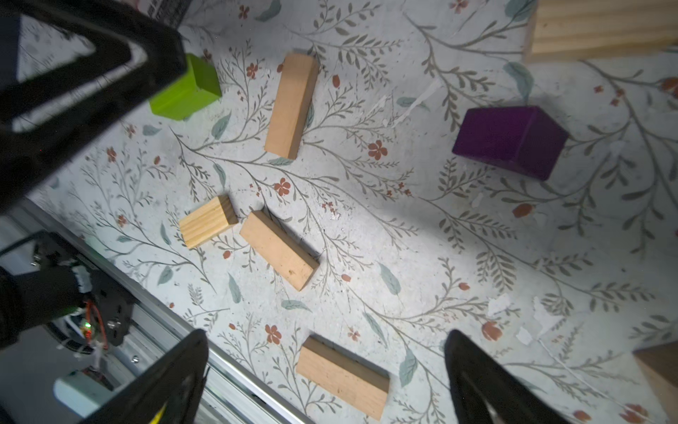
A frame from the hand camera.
Moving straight along its axis, the tool tip reaches the level of the purple block at (514, 139) after seven centimetres.
The arm's lateral step to align the jaws with the purple block at (514, 139) is eleven centimetres to the right.
In the wrist camera frame, the gripper points at the lime-green block at (194, 90) by going up.
Seen from the gripper's frame, the fingertips reach the pale wood block at (344, 377) by moving two centimetres to the right, eleven centimetres down and five centimetres forward.
The approach depth from the fingertips to the lime-green block at (194, 90) is about seventeen centimetres.
To bring the tool in line with the grooved block at (213, 218), nudge it left.
With the gripper as reference, the lime-green block at (194, 90) sits to the left.
